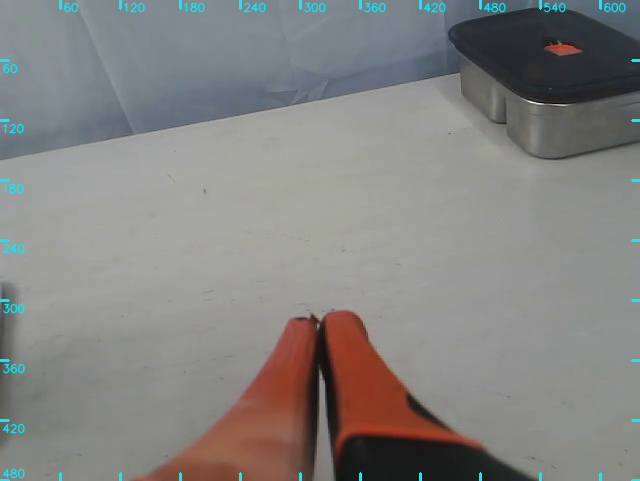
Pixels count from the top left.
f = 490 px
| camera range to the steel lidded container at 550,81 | 0.439 m |
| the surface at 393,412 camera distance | 0.076 m |
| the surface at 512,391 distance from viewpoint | 0.286 m |
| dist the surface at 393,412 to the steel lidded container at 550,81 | 0.439 m |
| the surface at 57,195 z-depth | 0.538 m |
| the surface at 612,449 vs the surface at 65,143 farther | the surface at 65,143 |
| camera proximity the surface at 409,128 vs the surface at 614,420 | the surface at 614,420 |
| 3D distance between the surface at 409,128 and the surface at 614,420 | 0.369 m |
